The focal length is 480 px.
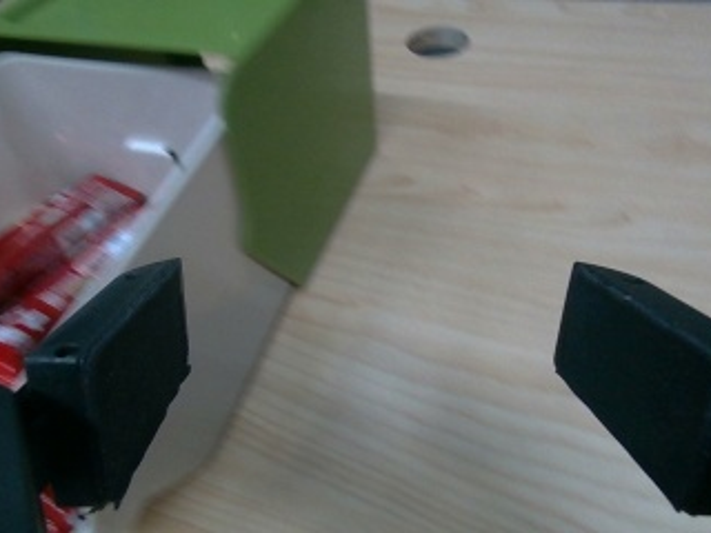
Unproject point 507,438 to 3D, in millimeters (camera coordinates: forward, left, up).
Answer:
(198, -61, -69)

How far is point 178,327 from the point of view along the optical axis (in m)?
0.085

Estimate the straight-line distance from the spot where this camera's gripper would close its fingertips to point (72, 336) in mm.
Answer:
64

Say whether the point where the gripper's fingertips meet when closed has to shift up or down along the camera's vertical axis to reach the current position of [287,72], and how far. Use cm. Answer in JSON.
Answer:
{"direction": "up", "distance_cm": 8.1}

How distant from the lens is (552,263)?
0.250 metres

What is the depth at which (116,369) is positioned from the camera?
2.53 inches

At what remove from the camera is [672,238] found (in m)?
0.253

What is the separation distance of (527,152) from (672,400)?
25.8cm

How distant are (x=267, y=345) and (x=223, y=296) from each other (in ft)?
0.199

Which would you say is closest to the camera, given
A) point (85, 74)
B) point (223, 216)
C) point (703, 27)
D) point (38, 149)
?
point (223, 216)

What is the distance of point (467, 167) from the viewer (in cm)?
30.0

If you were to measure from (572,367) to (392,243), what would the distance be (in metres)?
0.182

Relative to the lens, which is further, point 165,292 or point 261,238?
point 261,238

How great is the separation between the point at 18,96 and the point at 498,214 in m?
0.244

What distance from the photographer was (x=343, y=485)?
19.2 centimetres

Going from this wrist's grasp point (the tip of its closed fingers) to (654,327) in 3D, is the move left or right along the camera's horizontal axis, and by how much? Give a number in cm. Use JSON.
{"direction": "right", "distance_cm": 4.1}

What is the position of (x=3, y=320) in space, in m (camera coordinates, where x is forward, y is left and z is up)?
(0.133, 0.102, -0.016)

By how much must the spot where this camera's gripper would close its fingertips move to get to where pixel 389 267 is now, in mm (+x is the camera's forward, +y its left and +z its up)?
(145, -16, 6)

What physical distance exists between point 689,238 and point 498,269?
9.6 centimetres

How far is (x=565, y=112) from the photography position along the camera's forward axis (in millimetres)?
325

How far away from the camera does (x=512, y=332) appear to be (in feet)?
0.747

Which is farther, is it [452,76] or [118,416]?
[452,76]

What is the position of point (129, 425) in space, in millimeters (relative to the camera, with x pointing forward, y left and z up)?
(68, 33, -23)

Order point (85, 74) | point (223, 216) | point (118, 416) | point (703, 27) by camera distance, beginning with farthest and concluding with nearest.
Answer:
point (703, 27)
point (85, 74)
point (223, 216)
point (118, 416)

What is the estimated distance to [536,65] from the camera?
36.3cm

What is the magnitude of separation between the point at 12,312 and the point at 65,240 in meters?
0.067

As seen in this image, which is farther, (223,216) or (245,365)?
(245,365)
